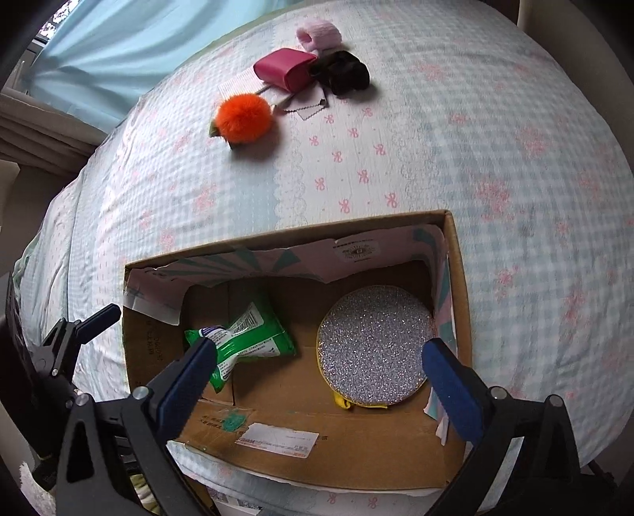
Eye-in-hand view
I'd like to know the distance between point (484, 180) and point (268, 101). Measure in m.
0.310 m.
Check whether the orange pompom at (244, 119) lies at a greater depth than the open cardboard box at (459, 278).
Yep.
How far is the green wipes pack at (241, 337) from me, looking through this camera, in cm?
21.5 cm.
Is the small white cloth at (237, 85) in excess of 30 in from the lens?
Nope.
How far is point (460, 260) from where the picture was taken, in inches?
4.2 in.
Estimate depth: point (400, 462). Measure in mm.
115 mm.
